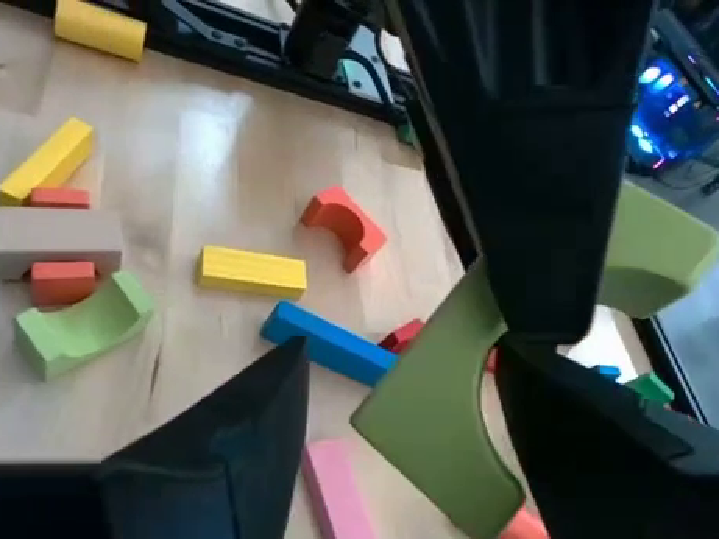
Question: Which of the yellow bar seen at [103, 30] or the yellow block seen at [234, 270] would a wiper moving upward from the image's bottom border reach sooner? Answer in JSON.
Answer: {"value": "the yellow block"}

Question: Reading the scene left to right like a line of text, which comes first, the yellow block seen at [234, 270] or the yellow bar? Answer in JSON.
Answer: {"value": "the yellow bar"}

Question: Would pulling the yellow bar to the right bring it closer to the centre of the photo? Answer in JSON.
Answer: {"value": "yes"}

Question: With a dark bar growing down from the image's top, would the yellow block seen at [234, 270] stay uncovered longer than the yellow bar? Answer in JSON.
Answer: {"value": "yes"}

